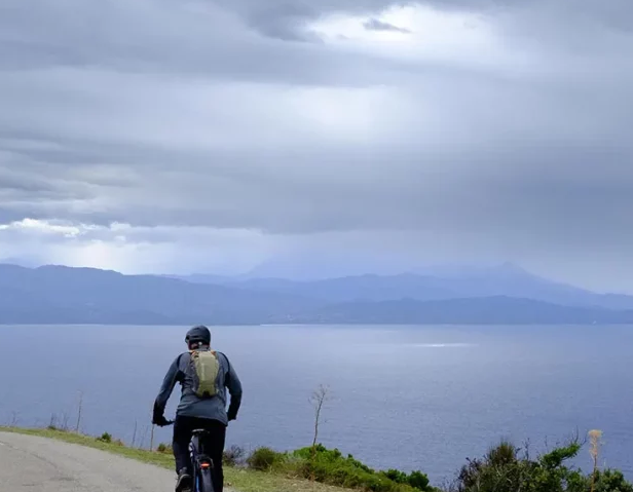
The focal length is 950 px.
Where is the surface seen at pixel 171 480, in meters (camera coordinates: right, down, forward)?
(-2.35, 3.79, 15.19)

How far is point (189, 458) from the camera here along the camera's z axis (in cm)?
983

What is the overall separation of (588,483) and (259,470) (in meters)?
9.41

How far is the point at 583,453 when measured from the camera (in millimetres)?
68253

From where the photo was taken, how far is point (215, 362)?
9723 mm

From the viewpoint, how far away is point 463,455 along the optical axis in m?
67.1

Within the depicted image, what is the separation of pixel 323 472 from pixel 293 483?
1473mm

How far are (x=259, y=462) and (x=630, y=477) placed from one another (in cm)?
4773

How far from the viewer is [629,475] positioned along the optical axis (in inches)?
2440

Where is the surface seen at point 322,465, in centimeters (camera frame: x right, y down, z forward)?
(10, 395, 1691)

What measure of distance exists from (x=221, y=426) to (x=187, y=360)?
0.79 m

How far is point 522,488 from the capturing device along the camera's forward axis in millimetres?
22293

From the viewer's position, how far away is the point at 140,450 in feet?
72.0

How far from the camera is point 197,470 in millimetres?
9523

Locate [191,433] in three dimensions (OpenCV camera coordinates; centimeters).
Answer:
(-130, 197, 984)

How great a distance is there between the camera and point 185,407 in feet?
31.9

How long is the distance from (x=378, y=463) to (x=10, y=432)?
118 ft

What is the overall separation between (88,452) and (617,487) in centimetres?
1405
